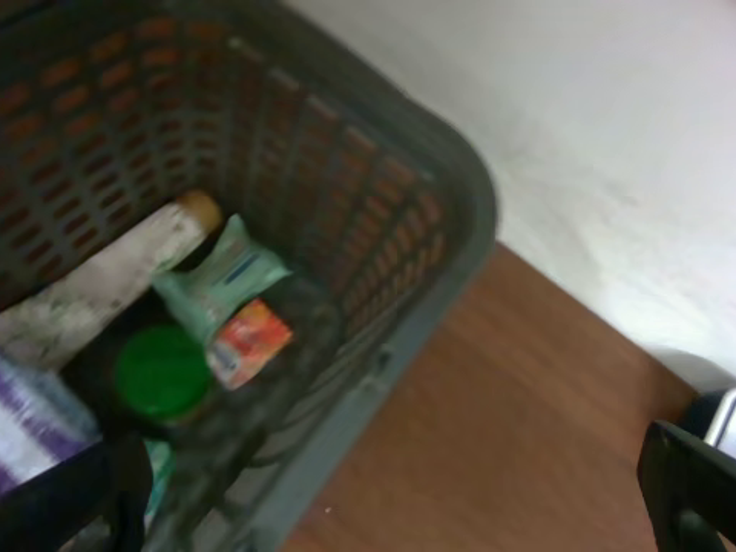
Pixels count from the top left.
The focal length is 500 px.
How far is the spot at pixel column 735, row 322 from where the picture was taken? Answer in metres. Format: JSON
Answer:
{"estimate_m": 0.530}
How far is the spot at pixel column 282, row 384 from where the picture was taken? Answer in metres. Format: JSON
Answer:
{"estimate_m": 0.480}
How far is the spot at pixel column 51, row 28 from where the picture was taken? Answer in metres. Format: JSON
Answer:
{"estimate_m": 0.299}
